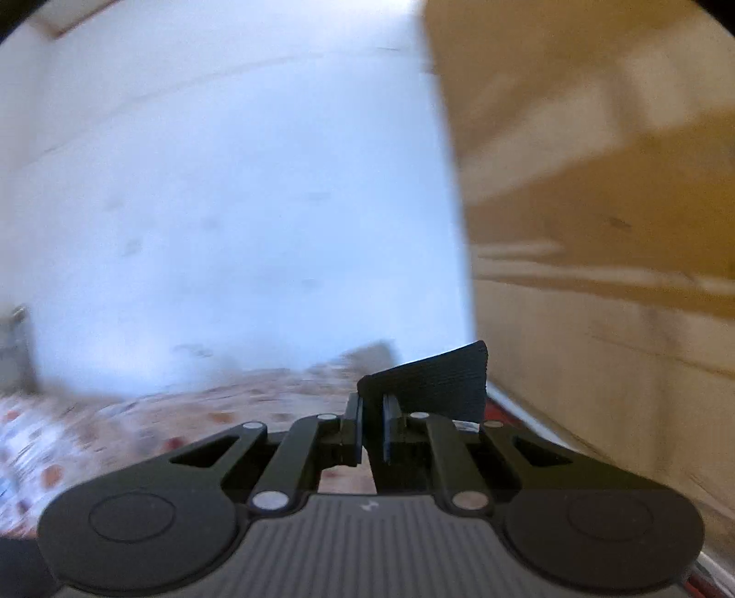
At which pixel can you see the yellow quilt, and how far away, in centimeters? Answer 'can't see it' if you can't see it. can't see it
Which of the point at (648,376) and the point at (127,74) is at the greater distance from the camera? the point at (127,74)
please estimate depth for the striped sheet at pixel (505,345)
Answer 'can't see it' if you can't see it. can't see it
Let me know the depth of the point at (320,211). 124 centimetres
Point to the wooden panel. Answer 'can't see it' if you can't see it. (597,183)
